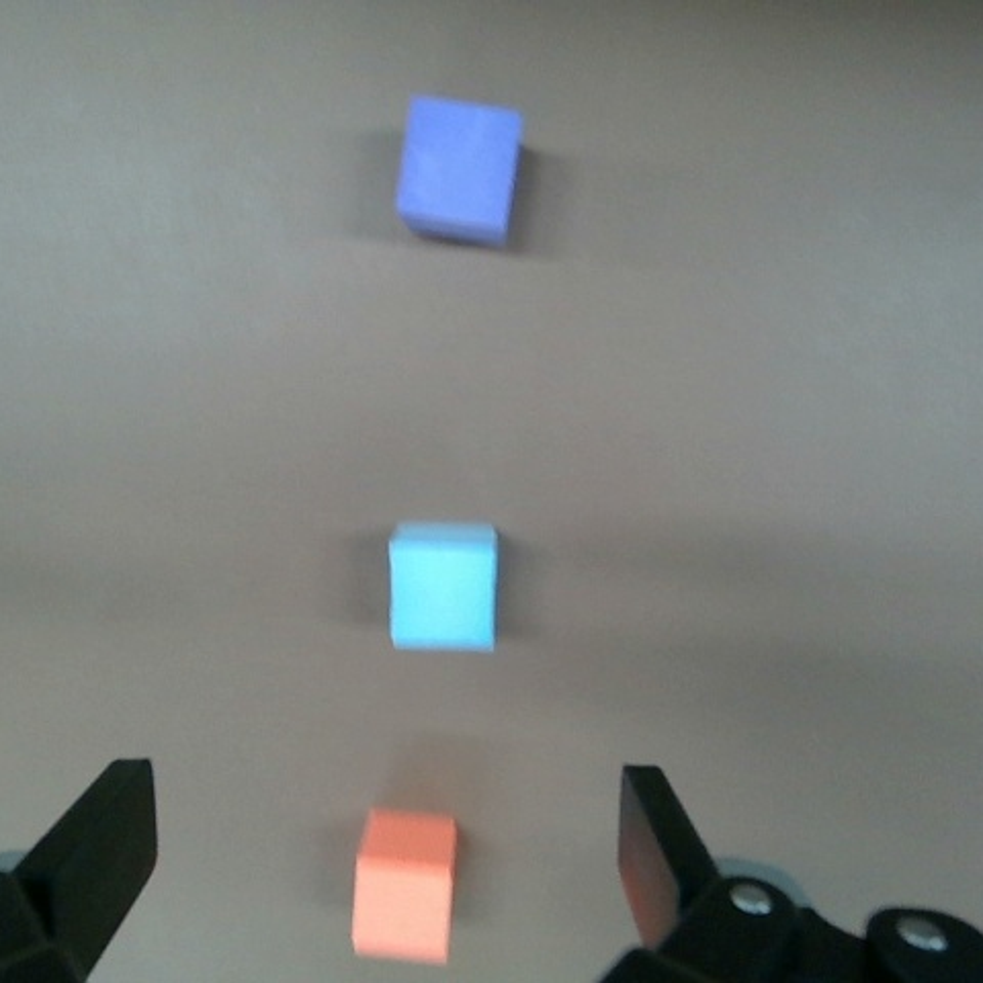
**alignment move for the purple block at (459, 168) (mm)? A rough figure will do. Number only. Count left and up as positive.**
[-20, +201]

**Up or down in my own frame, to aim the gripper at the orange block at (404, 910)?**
down

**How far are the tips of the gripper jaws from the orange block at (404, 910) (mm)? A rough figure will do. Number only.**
394

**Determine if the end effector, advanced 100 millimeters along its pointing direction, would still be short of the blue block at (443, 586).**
yes

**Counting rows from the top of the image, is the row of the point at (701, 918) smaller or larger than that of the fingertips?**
larger

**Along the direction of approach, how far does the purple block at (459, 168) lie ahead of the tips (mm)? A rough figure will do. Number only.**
280

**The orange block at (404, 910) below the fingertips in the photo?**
yes

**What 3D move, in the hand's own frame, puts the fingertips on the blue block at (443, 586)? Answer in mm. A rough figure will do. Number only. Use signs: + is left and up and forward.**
[-11, -30, +303]

